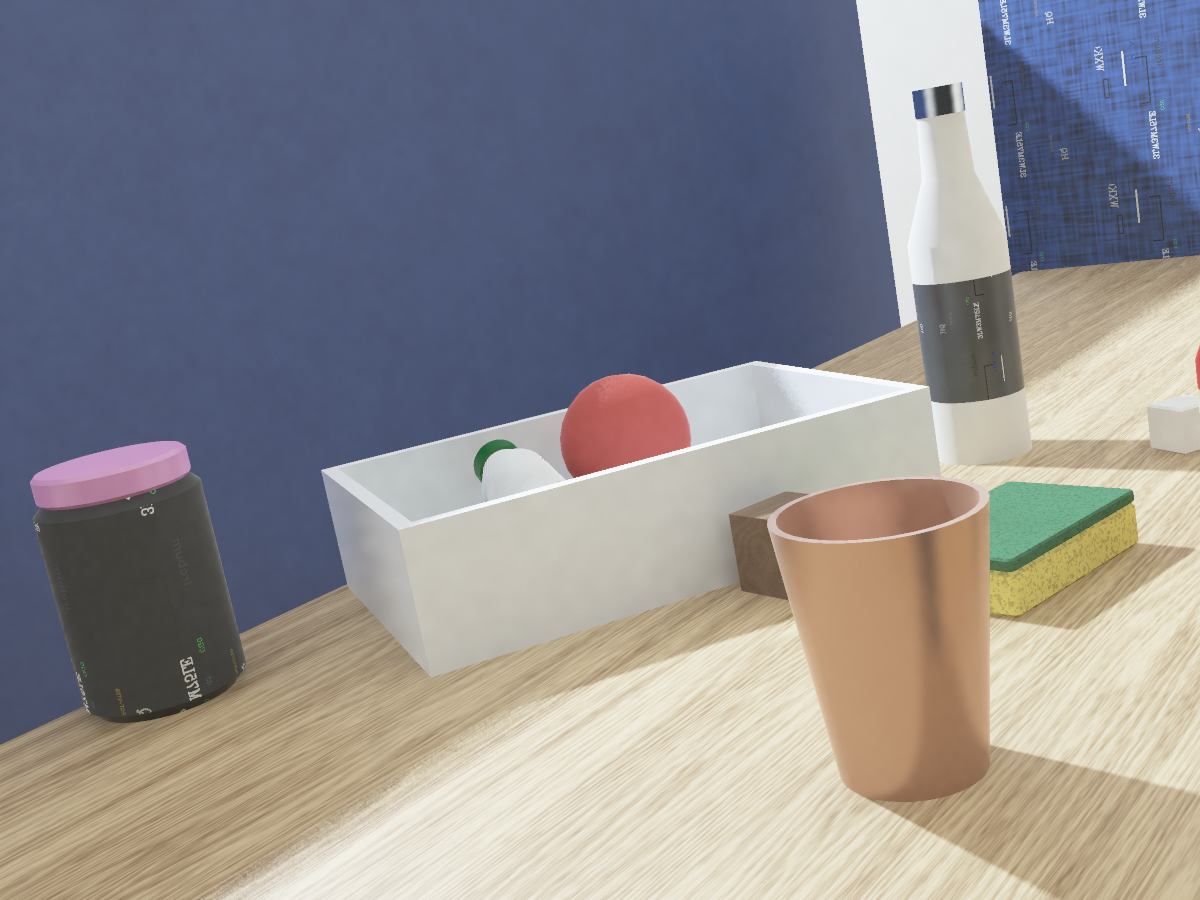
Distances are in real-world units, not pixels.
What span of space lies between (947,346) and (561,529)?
1.003ft

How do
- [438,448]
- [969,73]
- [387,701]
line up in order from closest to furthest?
[387,701] → [438,448] → [969,73]

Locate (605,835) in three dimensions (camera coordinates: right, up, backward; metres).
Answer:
(0.002, -0.134, -0.487)

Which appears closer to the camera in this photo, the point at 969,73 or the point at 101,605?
the point at 101,605

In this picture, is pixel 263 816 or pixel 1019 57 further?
pixel 1019 57

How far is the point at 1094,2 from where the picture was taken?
5.069 feet

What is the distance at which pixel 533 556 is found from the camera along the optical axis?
0.687 m

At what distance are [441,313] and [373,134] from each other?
15.7cm

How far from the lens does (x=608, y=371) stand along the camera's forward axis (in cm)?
134.9

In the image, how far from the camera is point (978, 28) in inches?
127.18

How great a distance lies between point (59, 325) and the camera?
0.909 m

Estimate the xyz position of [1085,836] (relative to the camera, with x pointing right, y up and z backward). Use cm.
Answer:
(15.0, -11.9, -43.1)

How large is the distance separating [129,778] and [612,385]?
1.112ft

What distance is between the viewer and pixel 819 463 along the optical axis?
0.740 m

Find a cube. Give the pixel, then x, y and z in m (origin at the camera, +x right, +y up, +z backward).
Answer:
(1175,425), at (0.333, 0.014, -0.809)

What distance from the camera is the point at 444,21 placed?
46.54 inches

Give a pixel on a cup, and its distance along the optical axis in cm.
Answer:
[895,628], 45.0 cm

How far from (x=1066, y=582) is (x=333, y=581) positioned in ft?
2.019

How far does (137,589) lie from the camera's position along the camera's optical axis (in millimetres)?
671
